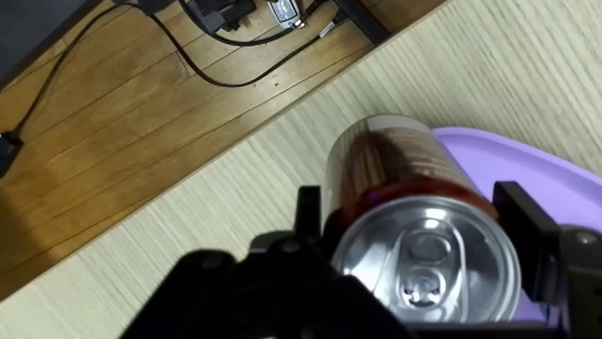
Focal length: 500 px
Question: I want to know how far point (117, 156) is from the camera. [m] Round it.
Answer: 1.12 m

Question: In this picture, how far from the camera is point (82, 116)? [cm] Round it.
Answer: 111 cm

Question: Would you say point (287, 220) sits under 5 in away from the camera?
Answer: no

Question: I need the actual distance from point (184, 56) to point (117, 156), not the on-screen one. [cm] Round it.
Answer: 27 cm

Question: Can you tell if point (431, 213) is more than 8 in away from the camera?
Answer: no

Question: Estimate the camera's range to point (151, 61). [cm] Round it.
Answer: 106 cm

